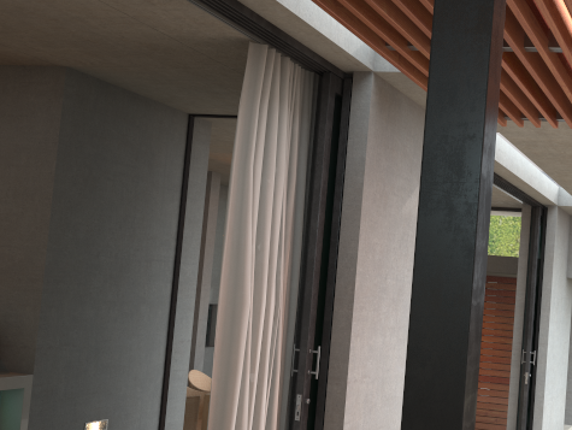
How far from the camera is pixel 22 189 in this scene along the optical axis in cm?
731

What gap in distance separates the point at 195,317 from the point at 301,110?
7422 mm

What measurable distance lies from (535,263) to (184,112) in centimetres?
673

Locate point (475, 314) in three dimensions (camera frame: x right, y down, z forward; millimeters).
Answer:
(375, 198, 2086)

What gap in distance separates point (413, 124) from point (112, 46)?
7.00 ft

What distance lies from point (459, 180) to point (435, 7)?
1.17 feet

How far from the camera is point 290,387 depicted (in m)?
6.46

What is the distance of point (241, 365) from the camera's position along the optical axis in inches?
228

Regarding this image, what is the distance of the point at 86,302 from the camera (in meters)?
7.66

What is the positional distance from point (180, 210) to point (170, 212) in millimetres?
155

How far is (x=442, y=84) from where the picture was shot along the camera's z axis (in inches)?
83.2

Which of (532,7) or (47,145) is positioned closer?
(532,7)

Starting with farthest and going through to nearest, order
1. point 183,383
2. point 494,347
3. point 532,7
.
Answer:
point 494,347, point 183,383, point 532,7

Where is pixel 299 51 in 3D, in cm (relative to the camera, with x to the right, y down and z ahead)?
(8, -91, 592)

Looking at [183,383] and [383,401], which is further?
[183,383]

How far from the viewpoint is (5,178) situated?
7366 millimetres

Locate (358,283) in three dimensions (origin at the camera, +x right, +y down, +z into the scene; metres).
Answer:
(0.44, 0.41, 6.41)

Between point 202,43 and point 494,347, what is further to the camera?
point 494,347

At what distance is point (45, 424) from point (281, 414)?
6.04 feet

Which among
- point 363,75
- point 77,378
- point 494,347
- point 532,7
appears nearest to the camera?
point 532,7

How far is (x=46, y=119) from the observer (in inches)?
287

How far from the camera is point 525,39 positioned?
4806 millimetres

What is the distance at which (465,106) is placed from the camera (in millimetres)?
2090
